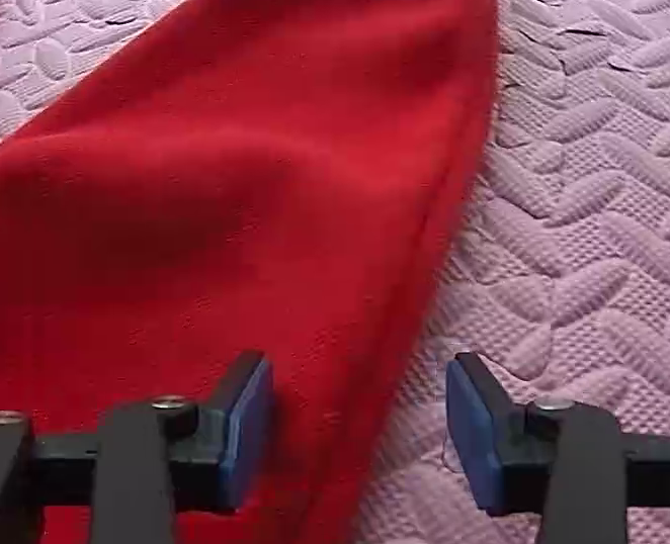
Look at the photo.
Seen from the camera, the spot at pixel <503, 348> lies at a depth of 19.1 centimeters.
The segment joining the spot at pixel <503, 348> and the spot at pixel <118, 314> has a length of 9.7 centimeters.
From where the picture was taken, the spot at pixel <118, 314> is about 17.5 centimeters away.
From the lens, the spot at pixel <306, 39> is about 25.9 centimeters away.
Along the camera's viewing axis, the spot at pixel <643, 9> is 28.0 centimeters out.
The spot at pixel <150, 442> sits 8.8 centimeters from the camera.
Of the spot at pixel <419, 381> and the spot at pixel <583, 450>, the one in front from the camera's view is the spot at pixel <583, 450>.
